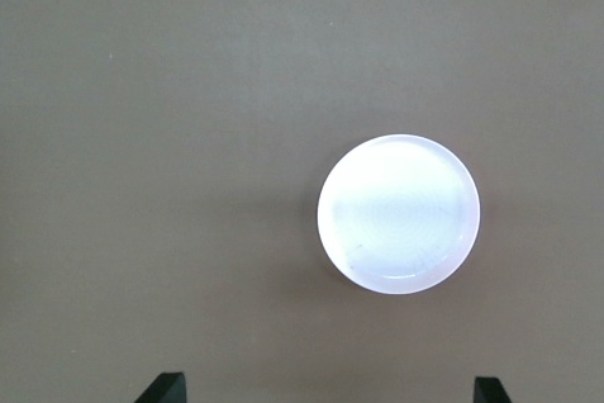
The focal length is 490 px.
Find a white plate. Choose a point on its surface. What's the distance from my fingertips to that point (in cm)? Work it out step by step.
Where the fingertips would meet: at (334, 388), depth ≈ 16.4 cm
White plate: at (398, 216), depth ≈ 57.3 cm
Forward = object depth - fingertip depth = 57.3 - 16.4 = 40.9 cm
Right of the fingertips ≈ 4.7 cm
Down from the fingertips ≈ -5.3 cm
Total distance = √(forward² + right² + down²) = √(40.9² + 4.7² + (-5.3)²) = 41.5 cm
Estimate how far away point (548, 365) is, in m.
0.620
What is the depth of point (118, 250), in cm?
56.8
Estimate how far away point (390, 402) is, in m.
0.619
